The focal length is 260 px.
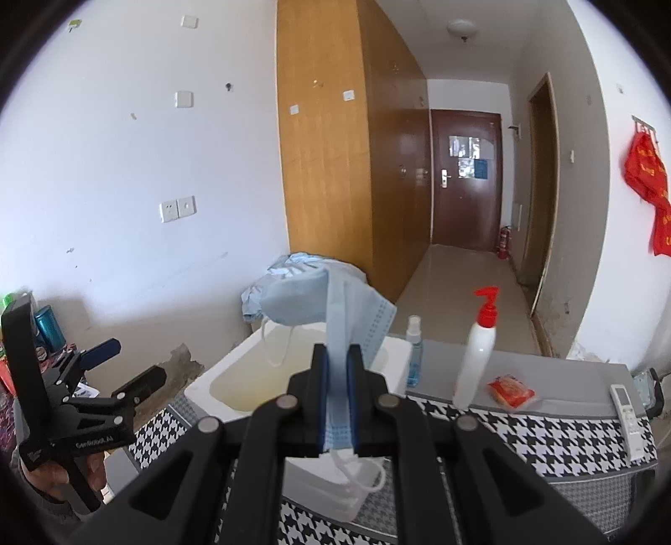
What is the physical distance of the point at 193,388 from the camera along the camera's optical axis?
8.23 inches

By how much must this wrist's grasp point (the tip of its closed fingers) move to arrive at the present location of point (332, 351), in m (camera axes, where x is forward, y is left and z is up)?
(-0.017, 0.003, 0.007)

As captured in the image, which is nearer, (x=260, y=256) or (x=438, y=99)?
(x=260, y=256)

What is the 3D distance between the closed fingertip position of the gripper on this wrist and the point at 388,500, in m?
0.251

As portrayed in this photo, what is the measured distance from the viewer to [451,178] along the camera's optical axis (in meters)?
3.137

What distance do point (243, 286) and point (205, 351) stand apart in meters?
0.428

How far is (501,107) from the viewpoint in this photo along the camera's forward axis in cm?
231.5

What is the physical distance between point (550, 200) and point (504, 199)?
121.3 centimetres

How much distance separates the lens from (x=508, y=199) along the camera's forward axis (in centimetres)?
283.7

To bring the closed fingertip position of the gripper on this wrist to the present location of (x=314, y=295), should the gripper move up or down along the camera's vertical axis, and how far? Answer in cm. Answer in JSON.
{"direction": "up", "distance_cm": 3.1}

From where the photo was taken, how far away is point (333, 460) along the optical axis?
5.86 inches

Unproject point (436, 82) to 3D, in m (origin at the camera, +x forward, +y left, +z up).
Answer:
(2.591, -1.430, 2.878)

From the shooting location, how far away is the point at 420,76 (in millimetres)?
2262

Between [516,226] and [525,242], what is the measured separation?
0.587 meters

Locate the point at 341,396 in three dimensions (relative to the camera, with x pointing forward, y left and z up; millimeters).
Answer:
(111, -2, -51)

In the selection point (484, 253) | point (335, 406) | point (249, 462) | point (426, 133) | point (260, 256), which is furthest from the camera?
point (484, 253)

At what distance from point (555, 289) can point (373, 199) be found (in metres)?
1.407

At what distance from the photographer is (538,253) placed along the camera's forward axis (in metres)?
2.009

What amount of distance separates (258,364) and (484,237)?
377.8 cm

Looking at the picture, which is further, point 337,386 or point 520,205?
point 520,205

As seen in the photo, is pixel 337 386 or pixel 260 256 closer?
pixel 337 386

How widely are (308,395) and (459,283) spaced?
2656 mm

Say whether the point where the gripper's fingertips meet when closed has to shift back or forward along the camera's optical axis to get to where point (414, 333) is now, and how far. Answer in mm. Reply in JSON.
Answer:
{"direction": "forward", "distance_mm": 242}

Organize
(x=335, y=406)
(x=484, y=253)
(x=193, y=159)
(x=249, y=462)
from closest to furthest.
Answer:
(x=249, y=462)
(x=335, y=406)
(x=193, y=159)
(x=484, y=253)

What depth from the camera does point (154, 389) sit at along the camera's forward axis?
150 millimetres

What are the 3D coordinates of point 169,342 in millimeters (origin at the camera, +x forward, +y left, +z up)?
(998, 777, -267)

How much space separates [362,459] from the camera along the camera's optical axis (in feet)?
0.485
